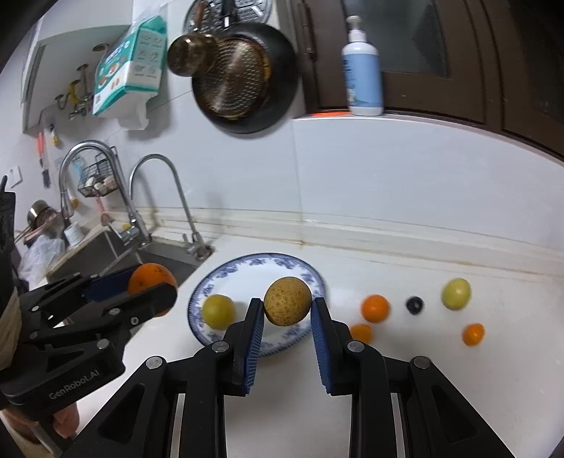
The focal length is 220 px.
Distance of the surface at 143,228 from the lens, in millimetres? 594
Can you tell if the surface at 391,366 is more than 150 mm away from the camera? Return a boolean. False
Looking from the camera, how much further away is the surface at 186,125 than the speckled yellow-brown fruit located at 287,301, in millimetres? 339
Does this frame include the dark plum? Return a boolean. True
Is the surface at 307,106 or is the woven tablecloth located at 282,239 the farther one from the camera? Not in the image
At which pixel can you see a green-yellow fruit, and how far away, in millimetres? 455,293, 239 mm
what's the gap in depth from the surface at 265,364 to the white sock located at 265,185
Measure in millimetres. Not in the image
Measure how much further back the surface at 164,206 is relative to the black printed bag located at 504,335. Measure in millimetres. Can't see any black printed bag
